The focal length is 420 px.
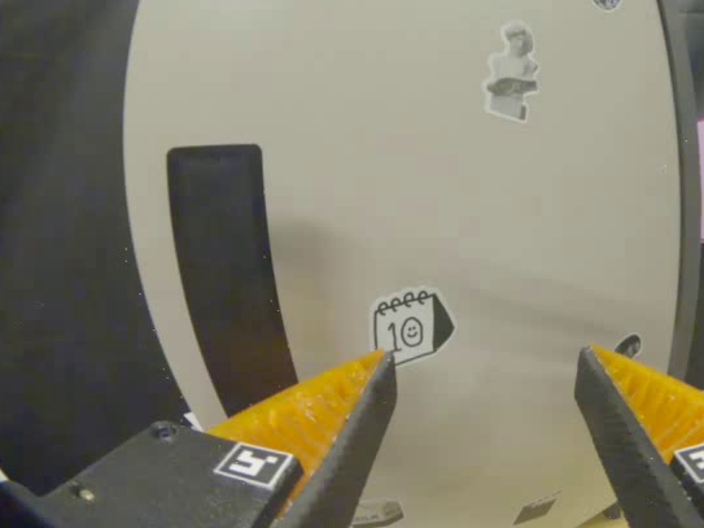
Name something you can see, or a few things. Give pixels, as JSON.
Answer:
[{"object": "long dark vertical handle", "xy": [228, 271]}, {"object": "shoe cabinet door", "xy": [407, 147]}]

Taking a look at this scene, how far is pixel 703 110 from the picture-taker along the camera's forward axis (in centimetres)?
55.4

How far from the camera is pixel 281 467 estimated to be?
0.276 ft

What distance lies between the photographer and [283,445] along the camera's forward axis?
0.337 ft

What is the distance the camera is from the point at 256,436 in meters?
0.105

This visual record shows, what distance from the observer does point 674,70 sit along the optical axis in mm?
219
